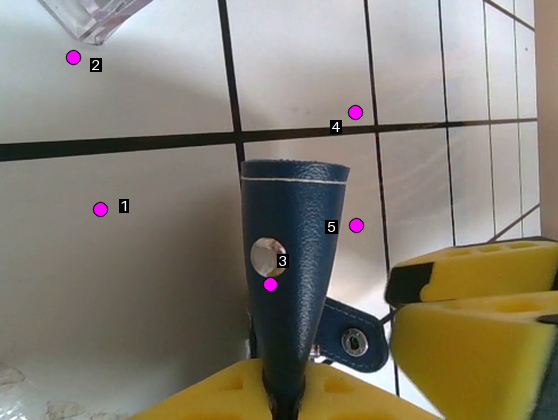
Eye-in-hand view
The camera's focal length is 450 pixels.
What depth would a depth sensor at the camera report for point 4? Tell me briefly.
8.6 inches, roughly.
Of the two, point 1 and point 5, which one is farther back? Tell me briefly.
Point 5 is further.
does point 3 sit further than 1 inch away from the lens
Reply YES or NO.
YES
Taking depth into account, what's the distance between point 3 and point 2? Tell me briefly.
Roughly 3.2 inches in a straight line.
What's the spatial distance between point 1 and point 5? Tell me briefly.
The distance is about 5.1 inches.
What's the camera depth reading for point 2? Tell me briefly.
The camera is 4.5 inches from point 2.
